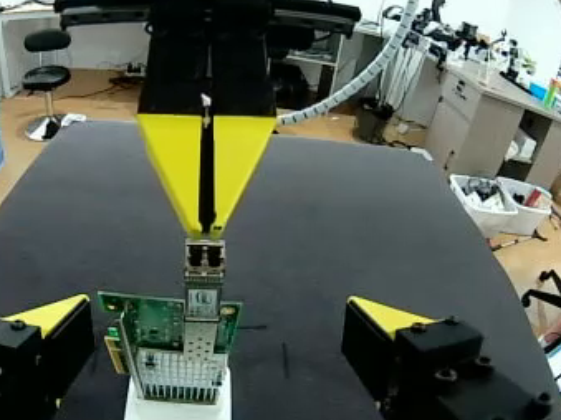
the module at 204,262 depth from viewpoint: 0.124 m
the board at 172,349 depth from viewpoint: 0.168 m
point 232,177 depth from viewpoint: 0.110 m
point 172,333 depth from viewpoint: 0.160 m
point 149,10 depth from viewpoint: 0.121 m
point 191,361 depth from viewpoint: 0.175 m
